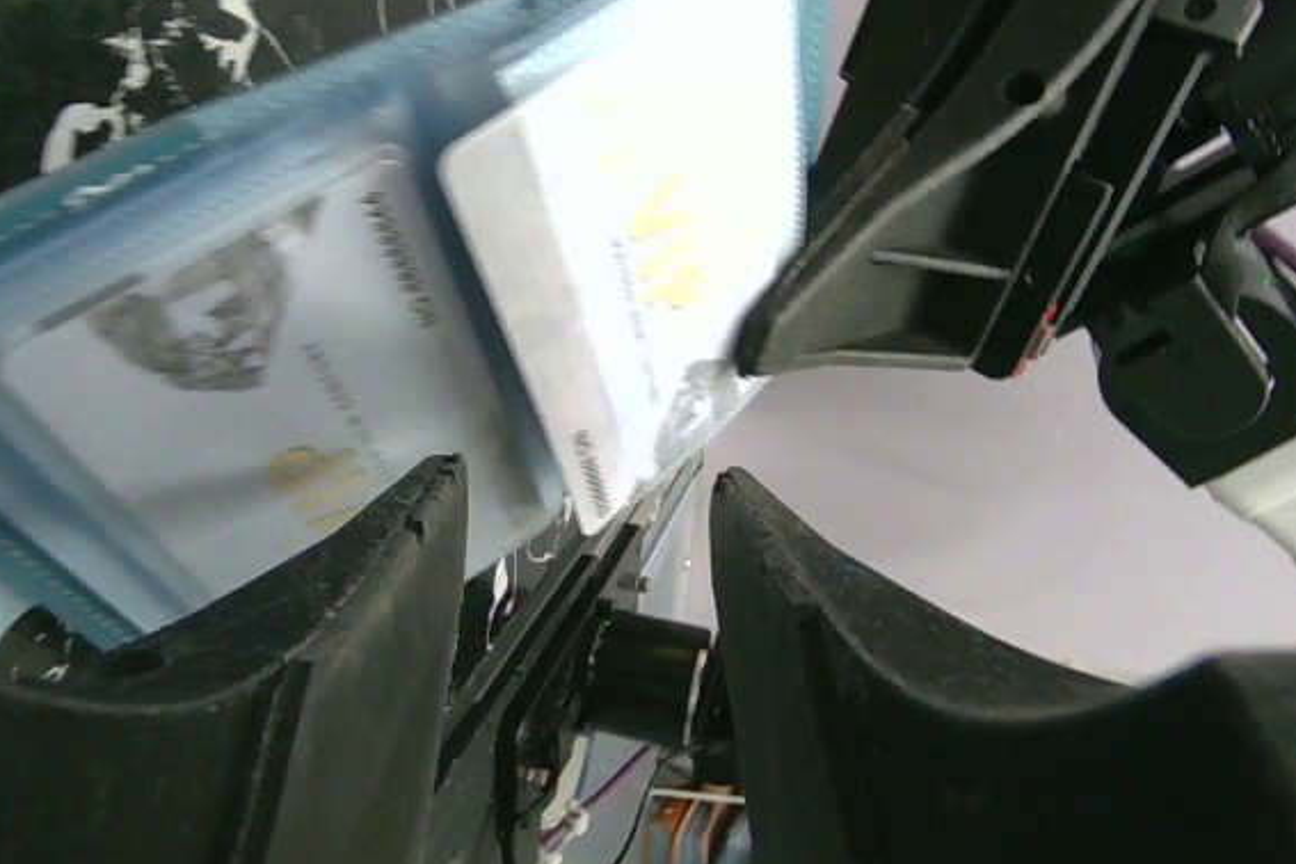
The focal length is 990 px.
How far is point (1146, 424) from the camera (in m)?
0.31
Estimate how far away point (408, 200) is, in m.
0.13
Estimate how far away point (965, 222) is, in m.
0.23
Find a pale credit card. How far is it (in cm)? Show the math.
Location: (257, 378)
Edge pixels: (98, 479), (471, 335)
Apparent size = √((471 - 98)² + (479 - 335)²) = 400 px
Physical size ≈ 5.3 cm
Depth = focal length · physical size / apparent size = 990 · 5.3 / 400 = 13.1 cm
